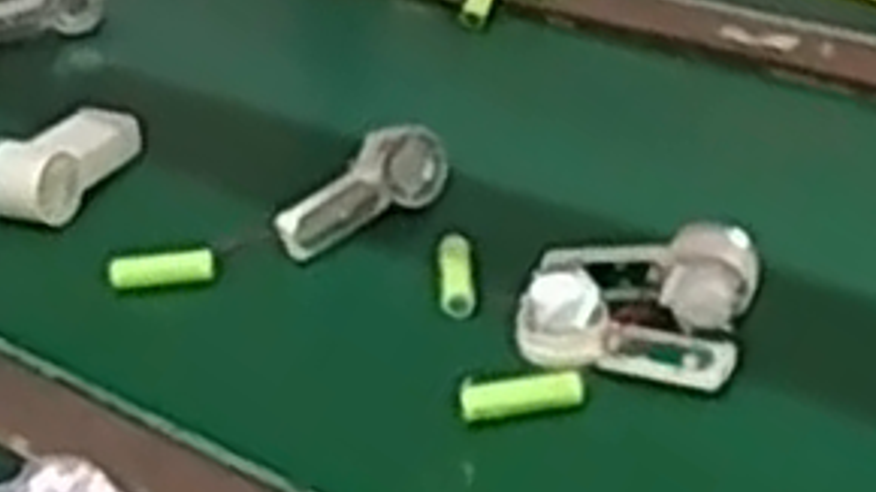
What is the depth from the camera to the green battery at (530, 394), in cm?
80.2
